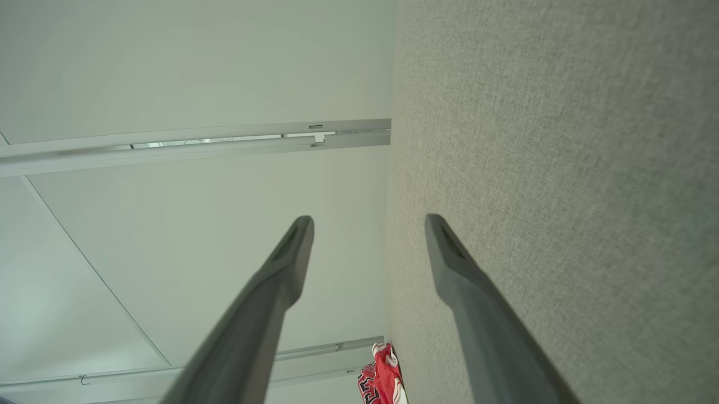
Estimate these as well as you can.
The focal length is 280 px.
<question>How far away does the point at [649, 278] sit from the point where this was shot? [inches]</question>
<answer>Approximately 3.8 inches</answer>
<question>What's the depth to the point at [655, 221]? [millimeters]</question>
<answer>Approximately 93 millimeters</answer>
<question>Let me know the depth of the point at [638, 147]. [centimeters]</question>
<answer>Approximately 9.5 centimeters</answer>
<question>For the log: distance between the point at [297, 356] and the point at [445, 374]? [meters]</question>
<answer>Approximately 1.166 meters</answer>
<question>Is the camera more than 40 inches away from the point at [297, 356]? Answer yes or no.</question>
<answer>Yes</answer>
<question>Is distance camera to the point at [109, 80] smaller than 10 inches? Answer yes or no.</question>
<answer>No</answer>
